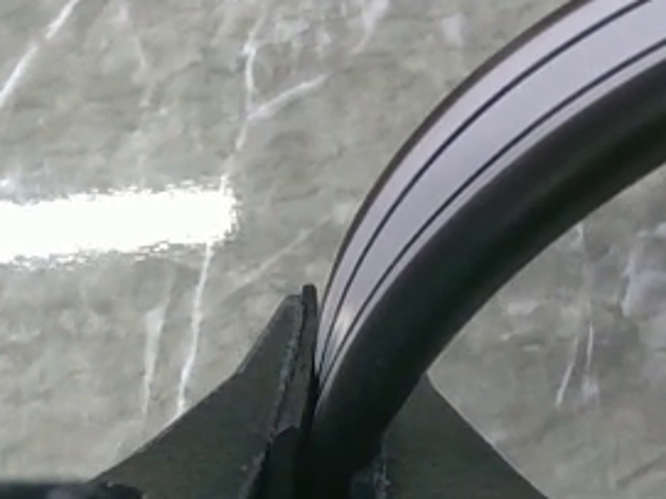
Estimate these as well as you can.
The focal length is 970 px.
If I'm looking through this camera, how far away is point (1, 438)?
1) 94.1 cm 2) 54.6 cm 3) 162.1 cm 4) 31.7 cm
Answer:
4
Please tell me whether point (441, 301) or point (406, 8) is farther from the camera.
1) point (406, 8) 2) point (441, 301)
Answer:
1
Could you check which is nearer to the camera, point (183, 50) or point (399, 483)?
1) point (183, 50) 2) point (399, 483)
Answer:
2
How far from the camera would you say point (475, 173) is?
1) 8.5 cm 2) 4.1 cm 3) 2.0 cm
Answer:
1
How far from the camera would you say point (423, 416) is?
1) 6.3 cm 2) 9.7 cm
Answer:
2
how far point (441, 301) from point (399, 483)
Answer:
1.6 cm
